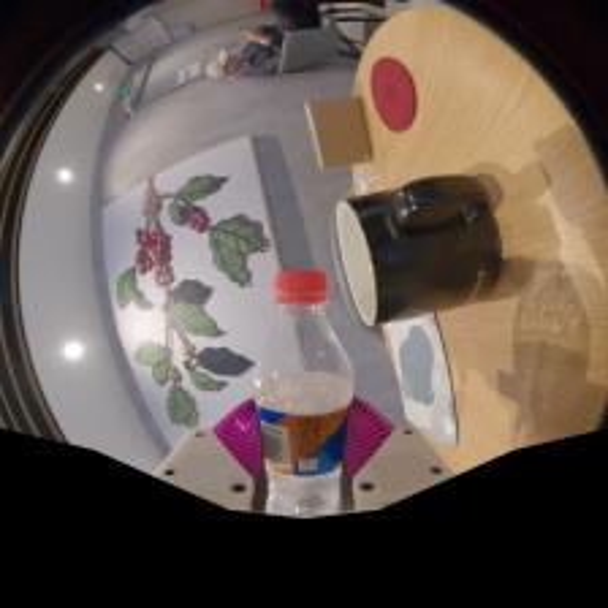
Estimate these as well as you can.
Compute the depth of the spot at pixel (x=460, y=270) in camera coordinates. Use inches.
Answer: It's roughly 4.7 in from the lens.
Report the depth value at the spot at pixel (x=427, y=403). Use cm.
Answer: It's about 29.3 cm away.
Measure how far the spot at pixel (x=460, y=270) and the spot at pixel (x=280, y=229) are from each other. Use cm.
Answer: Best guess: 115.2 cm.
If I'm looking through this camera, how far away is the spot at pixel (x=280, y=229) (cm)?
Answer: Estimated at 119.3 cm.
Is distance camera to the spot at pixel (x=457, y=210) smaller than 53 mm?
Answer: Nope.
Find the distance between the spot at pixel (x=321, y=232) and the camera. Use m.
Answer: 1.192 m or so.
